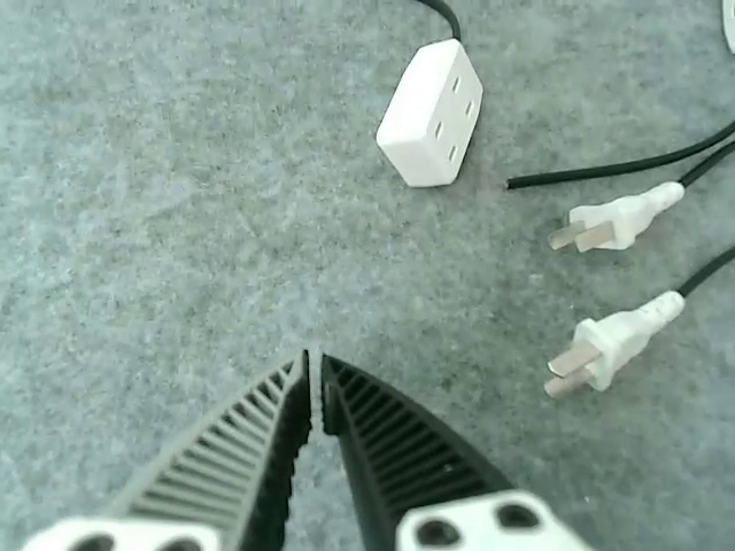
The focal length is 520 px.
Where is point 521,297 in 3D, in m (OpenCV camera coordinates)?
(0.054, 0.009, 0.171)

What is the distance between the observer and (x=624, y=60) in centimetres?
19.4

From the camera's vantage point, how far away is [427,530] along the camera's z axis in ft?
0.234

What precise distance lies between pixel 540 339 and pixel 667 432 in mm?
45

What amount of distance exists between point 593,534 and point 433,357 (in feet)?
0.221

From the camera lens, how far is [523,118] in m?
0.189

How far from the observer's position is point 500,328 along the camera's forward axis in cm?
16.8

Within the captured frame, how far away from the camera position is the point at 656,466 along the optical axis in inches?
6.15

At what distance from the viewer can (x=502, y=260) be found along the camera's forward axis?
17.4cm

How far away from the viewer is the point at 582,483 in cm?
15.6

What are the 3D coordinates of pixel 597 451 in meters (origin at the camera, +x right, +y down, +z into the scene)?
(0.073, 0.054, 0.158)

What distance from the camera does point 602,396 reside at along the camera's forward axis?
0.530 feet

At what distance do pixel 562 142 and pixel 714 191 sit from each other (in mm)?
52

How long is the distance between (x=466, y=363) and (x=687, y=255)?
81 millimetres

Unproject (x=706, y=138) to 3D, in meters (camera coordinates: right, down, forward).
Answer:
(0.122, -0.046, 0.182)

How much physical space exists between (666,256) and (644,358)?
35mm

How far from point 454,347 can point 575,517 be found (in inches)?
2.34

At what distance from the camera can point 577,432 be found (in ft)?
0.523
